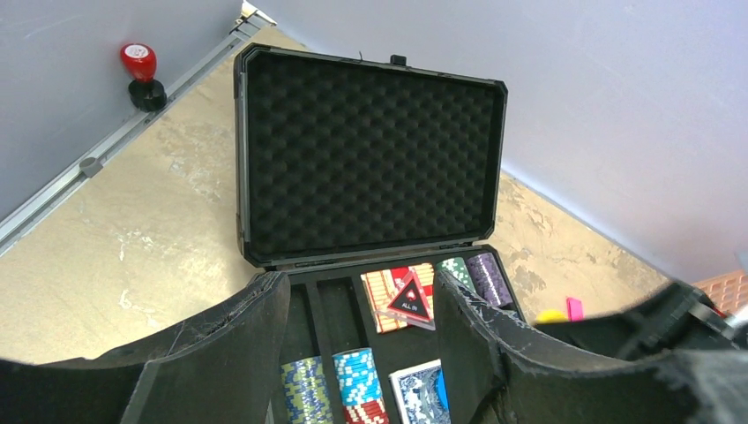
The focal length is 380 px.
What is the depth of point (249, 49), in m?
0.34
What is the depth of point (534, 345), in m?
0.08
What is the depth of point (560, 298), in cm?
60.8
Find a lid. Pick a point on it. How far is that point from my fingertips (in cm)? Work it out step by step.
Where the fingertips would meet: pixel (359, 280), depth ≈ 14.8 cm
Lid: pixel (370, 139), depth ≈ 43.3 cm
Ahead = object depth − fingertip depth = 43.3 − 14.8 = 28.5 cm
Right of the fingertips ≈ -0.3 cm
Down from the fingertips ≈ -11.2 cm
Straight-line distance = √(ahead² + right² + down²) = √(28.5² + (-0.3)² + (-11.2)²) = 30.6 cm
